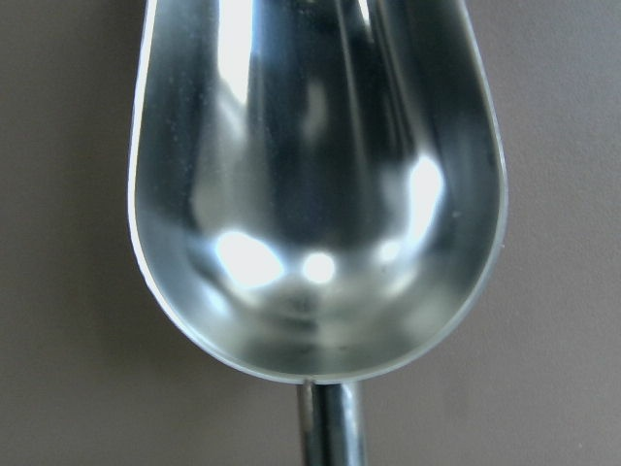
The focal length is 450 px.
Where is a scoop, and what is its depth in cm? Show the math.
Location: (317, 180)
Edge pixels: (131, 232), (502, 232)
Apparent span = 502 − 131 = 371 px
Real span ≈ 10.4 cm
Depth = focal length × real span ÷ apparent span = 450 × 10.4 ÷ 371 = 12.6 cm
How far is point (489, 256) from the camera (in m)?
0.129
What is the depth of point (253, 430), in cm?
17.4
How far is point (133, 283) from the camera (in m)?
0.165
